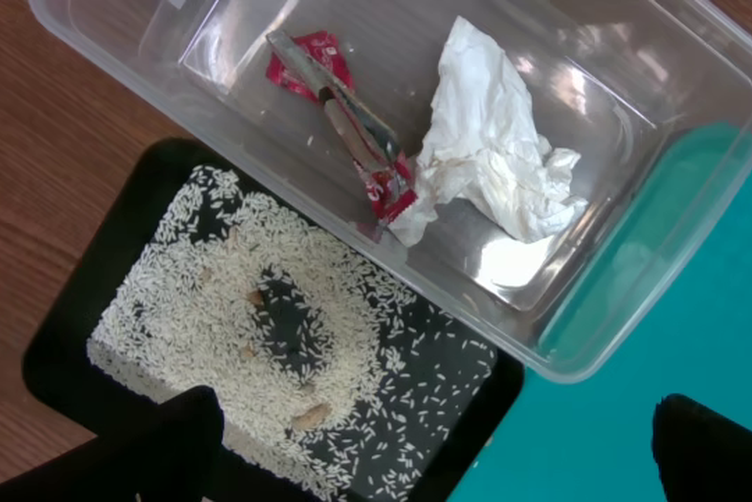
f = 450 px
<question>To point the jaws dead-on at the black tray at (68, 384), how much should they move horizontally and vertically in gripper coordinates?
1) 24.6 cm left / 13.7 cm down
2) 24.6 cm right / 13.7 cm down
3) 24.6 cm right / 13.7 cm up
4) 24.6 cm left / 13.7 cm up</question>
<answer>1</answer>
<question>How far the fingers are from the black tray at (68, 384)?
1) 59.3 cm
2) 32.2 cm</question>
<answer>2</answer>
